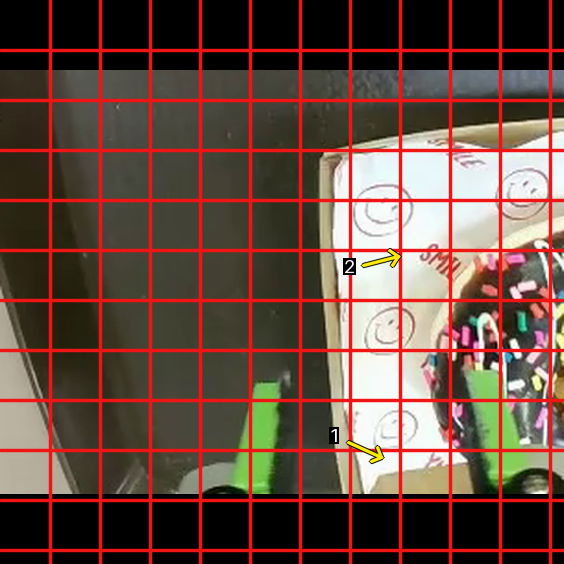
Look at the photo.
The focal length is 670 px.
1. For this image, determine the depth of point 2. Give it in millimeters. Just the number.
198
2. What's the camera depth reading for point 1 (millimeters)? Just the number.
234
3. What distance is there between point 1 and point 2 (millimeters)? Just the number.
80
